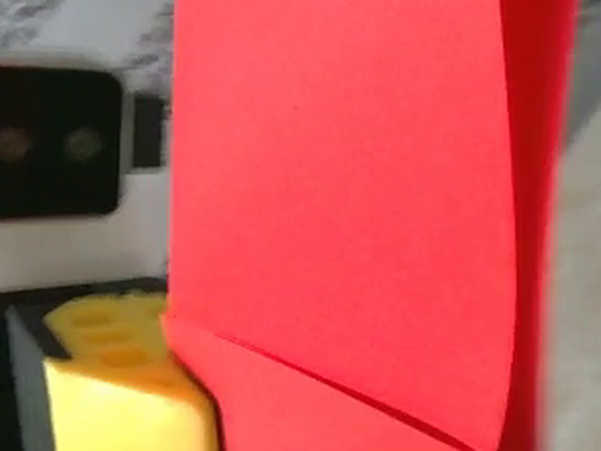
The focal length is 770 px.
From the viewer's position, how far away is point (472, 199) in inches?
3.69

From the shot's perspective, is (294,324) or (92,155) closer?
(294,324)

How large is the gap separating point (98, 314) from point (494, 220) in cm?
12.0

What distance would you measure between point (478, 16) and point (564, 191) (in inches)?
25.73

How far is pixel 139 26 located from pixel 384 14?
24.87 inches

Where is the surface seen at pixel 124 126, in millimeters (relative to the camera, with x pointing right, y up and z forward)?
(-48, 26, 217)

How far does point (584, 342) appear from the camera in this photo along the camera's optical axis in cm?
55.2

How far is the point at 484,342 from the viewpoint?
0.094 m

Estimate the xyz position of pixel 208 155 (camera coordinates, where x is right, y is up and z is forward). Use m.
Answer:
(-0.016, 0.012, 0.135)

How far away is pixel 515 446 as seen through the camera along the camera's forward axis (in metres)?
0.093

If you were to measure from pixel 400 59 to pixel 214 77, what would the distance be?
41 millimetres

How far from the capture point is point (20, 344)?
6.94 inches

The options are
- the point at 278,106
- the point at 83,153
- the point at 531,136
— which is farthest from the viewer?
the point at 83,153

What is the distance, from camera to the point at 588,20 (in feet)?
2.626

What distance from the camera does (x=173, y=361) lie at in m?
0.161

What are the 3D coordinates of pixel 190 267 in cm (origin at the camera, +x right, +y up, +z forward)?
(-2.0, -0.8, 14.6)

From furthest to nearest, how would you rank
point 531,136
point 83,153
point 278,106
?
point 83,153
point 278,106
point 531,136

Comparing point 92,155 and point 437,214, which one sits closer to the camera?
point 437,214

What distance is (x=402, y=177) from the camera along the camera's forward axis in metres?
0.102

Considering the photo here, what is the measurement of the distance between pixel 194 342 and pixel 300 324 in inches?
1.30

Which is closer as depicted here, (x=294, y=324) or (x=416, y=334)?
(x=416, y=334)

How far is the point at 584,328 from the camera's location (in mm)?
562

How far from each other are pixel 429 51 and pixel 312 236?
3.4 centimetres
